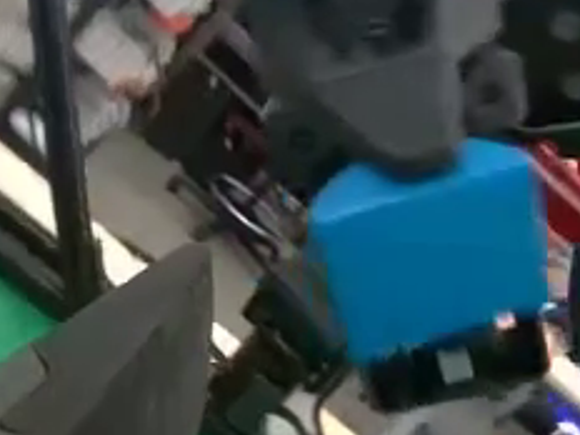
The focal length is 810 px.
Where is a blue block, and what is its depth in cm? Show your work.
Position in the image: (431, 256)
Edges: (411, 182), (457, 335)
Apparent size = sqrt((457 - 411)^2 + (335 - 182)^2) = 160 px
Actual size: about 2.9 cm
Distance from the camera = focal length * actual size / apparent size = 810 * 2.9 / 160 = 14.7 cm
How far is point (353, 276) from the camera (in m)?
0.143
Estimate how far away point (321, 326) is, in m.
0.565
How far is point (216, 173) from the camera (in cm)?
392.9
